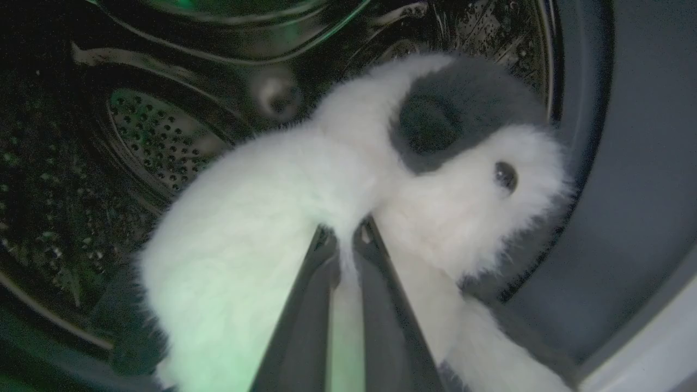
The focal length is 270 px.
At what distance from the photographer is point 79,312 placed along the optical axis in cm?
16.1

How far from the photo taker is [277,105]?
39.0 centimetres

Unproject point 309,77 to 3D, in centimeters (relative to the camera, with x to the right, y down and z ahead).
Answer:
(-5.1, -15.8, 37.3)

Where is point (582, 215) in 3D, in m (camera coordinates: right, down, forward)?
(0.120, 0.013, 0.130)

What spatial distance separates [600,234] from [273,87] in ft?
1.232

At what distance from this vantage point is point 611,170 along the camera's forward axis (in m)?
0.112

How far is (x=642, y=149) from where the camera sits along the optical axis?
99 millimetres

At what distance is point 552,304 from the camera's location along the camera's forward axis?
0.478ft

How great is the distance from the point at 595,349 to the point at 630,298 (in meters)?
0.034

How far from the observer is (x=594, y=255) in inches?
5.02

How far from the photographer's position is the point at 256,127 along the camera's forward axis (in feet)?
1.306

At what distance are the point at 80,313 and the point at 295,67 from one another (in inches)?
13.16

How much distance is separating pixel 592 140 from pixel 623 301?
76 mm

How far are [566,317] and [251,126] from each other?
0.401 metres

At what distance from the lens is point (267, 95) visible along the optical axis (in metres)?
0.379

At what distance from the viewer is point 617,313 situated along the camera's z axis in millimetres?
118

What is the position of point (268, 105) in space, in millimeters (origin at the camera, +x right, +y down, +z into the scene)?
(-113, -122, 387)

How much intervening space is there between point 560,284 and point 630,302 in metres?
0.032
